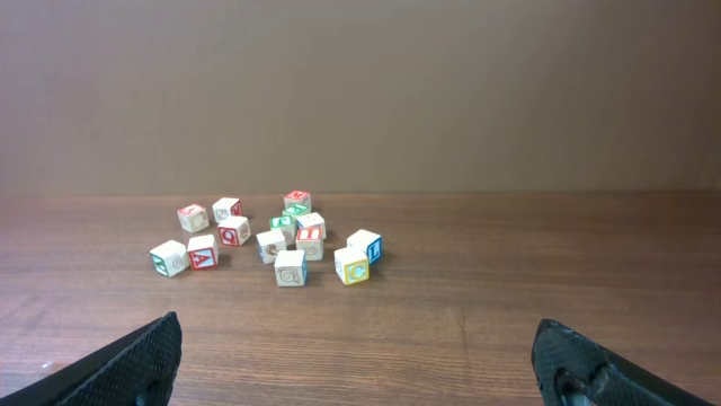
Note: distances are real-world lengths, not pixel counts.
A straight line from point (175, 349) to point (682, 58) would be 70 cm long.
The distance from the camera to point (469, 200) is 59 cm.
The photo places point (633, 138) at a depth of 57 cm.
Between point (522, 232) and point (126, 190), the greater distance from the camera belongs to point (126, 190).
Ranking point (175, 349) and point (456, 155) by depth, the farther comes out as point (456, 155).
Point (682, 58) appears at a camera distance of 51 cm.
